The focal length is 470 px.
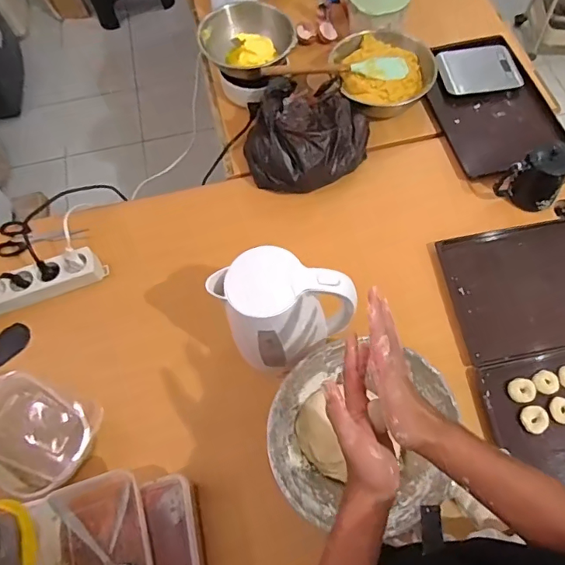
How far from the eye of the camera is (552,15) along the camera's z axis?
168.6 cm

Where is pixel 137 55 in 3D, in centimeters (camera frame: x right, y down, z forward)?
(-57.9, -93.6, 206.9)

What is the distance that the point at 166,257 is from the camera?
896 mm

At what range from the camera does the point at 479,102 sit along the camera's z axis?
97.1 cm

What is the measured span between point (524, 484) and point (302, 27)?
1.050 meters

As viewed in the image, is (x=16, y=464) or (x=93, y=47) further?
(x=93, y=47)

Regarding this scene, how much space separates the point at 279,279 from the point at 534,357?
1.558 ft

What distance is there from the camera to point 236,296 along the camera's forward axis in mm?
628

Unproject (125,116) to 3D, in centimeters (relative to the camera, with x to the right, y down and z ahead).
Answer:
(-58.8, -63.6, 193.5)

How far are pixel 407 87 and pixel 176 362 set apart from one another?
703 mm

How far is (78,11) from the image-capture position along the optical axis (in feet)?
7.197

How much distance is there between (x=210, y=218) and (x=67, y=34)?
1749mm

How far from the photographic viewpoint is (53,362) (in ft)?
2.783

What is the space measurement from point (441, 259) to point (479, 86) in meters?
0.444

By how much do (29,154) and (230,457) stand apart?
1.538 m

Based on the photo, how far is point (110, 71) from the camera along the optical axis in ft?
6.665

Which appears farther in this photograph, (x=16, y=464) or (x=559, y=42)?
(x=559, y=42)

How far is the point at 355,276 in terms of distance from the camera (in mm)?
941

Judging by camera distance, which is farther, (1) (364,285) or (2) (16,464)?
(1) (364,285)

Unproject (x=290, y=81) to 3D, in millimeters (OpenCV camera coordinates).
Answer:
(20, -393, 934)

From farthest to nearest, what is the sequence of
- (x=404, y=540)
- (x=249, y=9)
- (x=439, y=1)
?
(x=439, y=1) → (x=249, y=9) → (x=404, y=540)

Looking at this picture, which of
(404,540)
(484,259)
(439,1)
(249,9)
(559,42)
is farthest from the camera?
(559,42)

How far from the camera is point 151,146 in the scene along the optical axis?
1.857m
